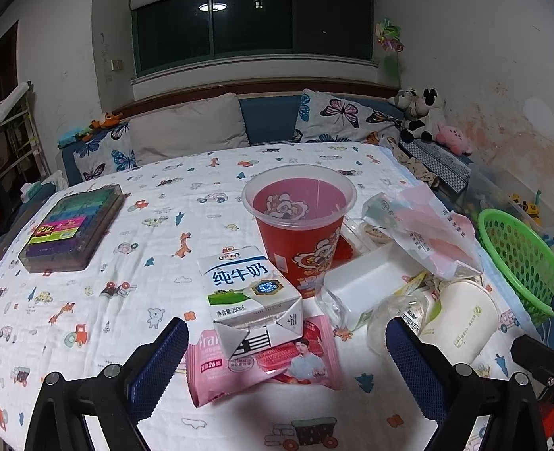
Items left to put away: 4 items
(1) Does the pink wrapper near (261, 362) lie farther from the camera than the plastic bag near (420, 226)?
Solution: no
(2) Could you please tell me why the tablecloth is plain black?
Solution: It's actually white with small printed pictures.
(3) Measure the straight-line distance from pixel (381, 67) to the tipped white paper cup near (460, 324).
Solution: 2.166 m
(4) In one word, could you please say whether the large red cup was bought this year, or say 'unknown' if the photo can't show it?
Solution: Unknown
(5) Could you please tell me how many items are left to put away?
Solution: There are 4 items left to put away.
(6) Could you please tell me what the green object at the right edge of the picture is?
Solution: A plastic basket.
(7) How far off is the milk carton near (251, 294) from whoever took this picture?
Solution: 0.169 m
(8) farther from camera: pixel (96, 127) or the tipped white paper cup near (460, 324)?
Solution: pixel (96, 127)
